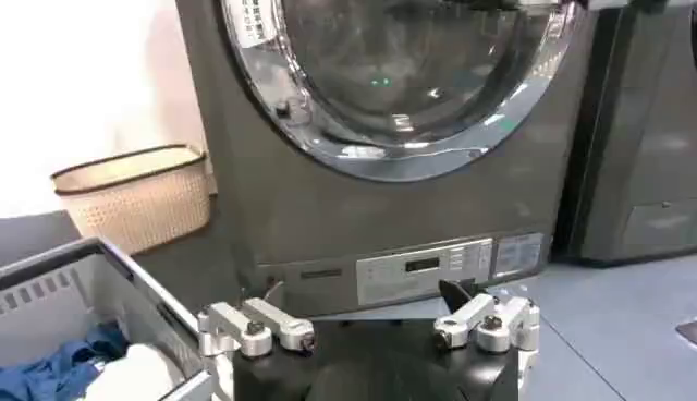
range to the surface at (357,301) (millimeters): 722
range to the surface at (112,145) (millimeters): 1317
range to the surface at (381,107) (millimeters): 598
range to the surface at (553,270) (millimeters): 819
range to the surface at (362,204) (millimeters): 641
